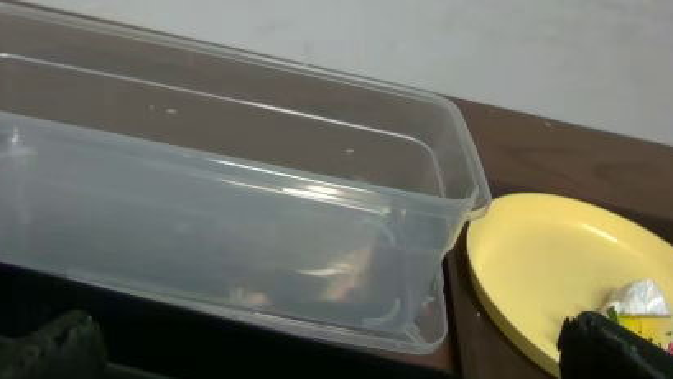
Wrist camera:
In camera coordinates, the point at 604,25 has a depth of 0.552 metres.
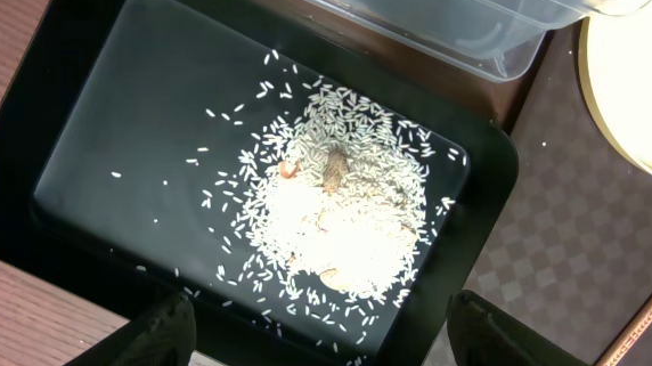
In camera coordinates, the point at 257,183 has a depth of 0.238 metres.
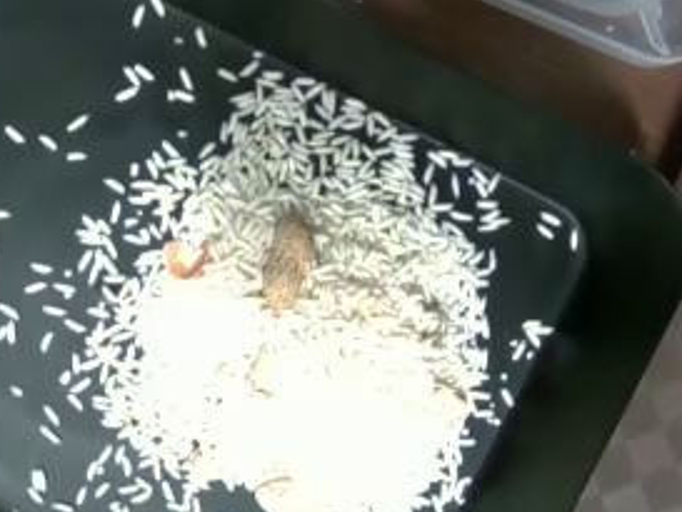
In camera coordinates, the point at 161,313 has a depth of 0.233 metres.
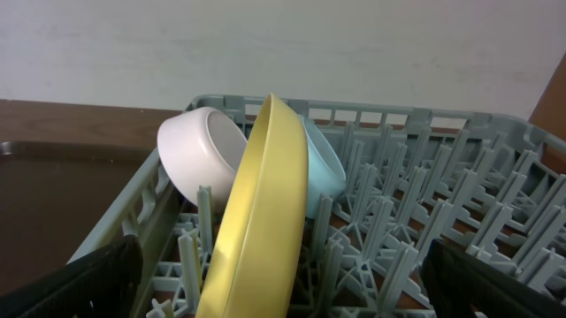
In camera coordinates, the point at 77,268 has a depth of 0.072 metres.
